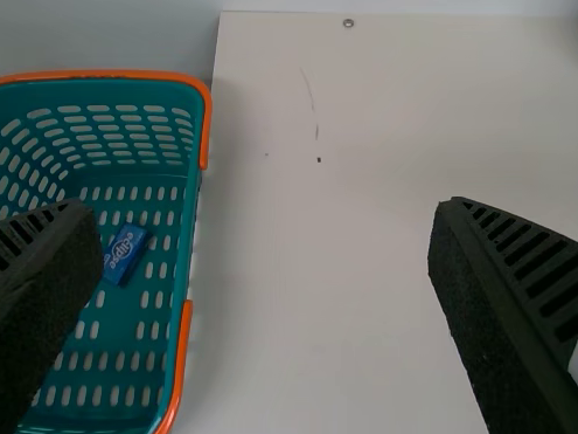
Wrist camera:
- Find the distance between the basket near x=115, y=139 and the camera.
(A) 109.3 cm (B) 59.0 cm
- B
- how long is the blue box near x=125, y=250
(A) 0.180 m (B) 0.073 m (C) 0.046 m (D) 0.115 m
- B
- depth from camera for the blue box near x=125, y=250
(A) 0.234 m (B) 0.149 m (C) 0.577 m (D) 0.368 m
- C
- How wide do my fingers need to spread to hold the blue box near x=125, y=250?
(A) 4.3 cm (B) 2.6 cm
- A
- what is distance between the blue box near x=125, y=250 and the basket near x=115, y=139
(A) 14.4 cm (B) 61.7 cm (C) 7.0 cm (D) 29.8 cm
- A
